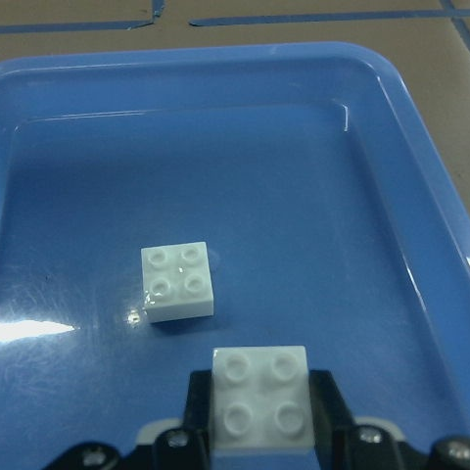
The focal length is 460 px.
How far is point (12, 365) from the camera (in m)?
0.21
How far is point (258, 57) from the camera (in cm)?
28.8
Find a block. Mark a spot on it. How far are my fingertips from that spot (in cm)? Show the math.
Where the fingertips would meet: at (260, 399), depth ≈ 16.0 cm
Block: at (176, 269), depth ≈ 21.8 cm
Ahead = object depth - fingertip depth = 21.8 - 16.0 = 5.8 cm
Right of the fingertips ≈ -3.6 cm
Down from the fingertips ≈ -4.1 cm
Straight-line distance = sqrt(ahead^2 + right^2 + down^2) = sqrt(5.8^2 + (-3.6)^2 + (-4.1)^2) = 8.0 cm
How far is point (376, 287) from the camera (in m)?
0.24
